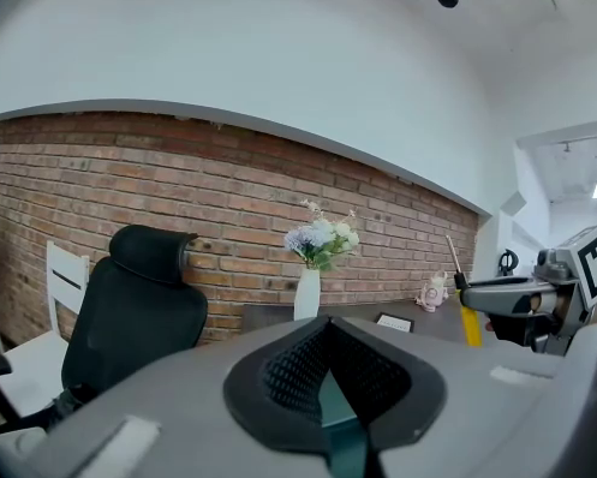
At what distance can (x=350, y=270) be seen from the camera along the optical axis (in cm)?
79.5

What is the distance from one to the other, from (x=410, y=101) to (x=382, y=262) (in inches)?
33.48

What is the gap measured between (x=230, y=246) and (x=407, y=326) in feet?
2.40

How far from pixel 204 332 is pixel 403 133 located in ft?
3.93

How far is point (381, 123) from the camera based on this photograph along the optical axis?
2.082 ft

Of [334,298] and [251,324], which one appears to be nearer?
[251,324]

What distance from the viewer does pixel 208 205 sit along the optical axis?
0.64 meters

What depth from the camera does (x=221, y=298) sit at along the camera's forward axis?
66.9cm

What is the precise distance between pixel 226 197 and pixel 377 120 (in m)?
0.68

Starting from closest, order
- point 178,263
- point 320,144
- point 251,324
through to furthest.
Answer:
point 178,263, point 251,324, point 320,144

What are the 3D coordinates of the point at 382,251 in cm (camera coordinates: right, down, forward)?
(41.4, 6.6, 83.5)

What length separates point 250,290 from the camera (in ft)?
2.28

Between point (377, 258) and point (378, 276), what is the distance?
9.5 centimetres

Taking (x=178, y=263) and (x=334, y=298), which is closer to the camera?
(x=178, y=263)

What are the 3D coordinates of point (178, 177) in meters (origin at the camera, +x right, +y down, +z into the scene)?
(-0.445, -0.219, 0.603)

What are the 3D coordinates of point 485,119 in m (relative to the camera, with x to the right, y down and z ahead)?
(1.622, -1.084, 0.901)

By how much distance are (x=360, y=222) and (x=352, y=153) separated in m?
0.31

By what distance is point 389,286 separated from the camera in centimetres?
86.0

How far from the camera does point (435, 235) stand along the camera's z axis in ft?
3.10

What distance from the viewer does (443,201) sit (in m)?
0.95

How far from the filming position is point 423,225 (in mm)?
907

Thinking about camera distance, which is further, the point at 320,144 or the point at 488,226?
the point at 488,226

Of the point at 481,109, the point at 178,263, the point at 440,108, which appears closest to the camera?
the point at 178,263
